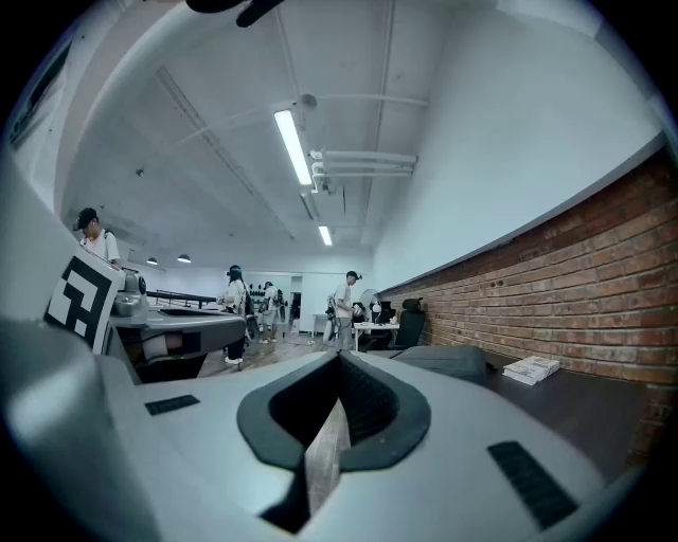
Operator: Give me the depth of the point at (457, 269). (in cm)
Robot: 120.3 cm
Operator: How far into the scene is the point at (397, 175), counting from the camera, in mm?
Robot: 1810 mm
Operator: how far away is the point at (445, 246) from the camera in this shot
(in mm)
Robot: 1193 mm
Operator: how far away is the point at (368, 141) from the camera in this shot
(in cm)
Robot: 185.2 cm
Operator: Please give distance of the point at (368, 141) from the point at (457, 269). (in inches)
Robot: 79.3 in
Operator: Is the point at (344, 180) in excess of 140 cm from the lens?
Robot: yes
